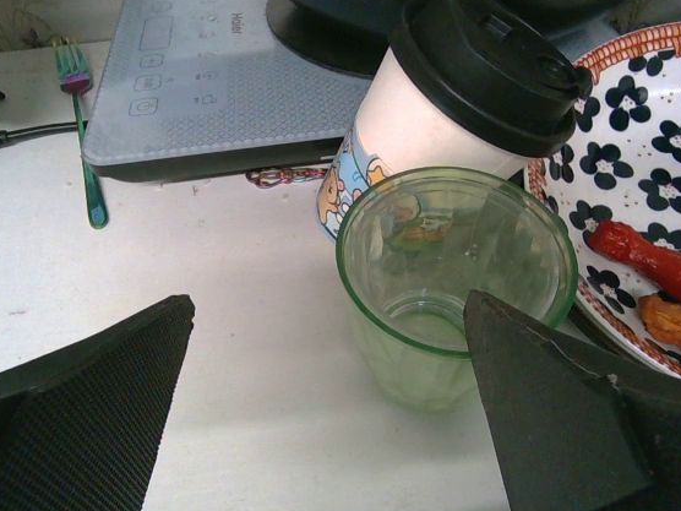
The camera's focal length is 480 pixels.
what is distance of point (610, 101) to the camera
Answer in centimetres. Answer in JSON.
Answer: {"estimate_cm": 26.3}
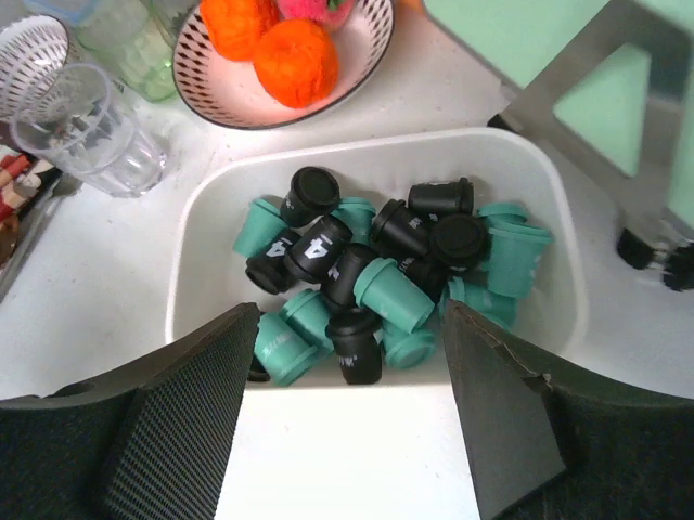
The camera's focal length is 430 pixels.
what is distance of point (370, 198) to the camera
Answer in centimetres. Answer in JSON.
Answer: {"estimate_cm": 32.9}
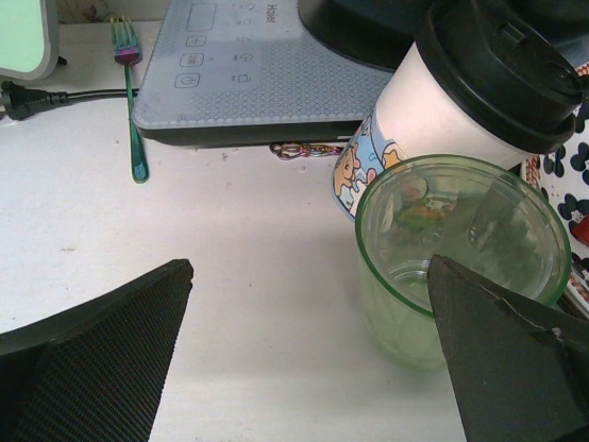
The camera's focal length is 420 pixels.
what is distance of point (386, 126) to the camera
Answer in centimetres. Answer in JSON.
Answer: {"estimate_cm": 20.6}
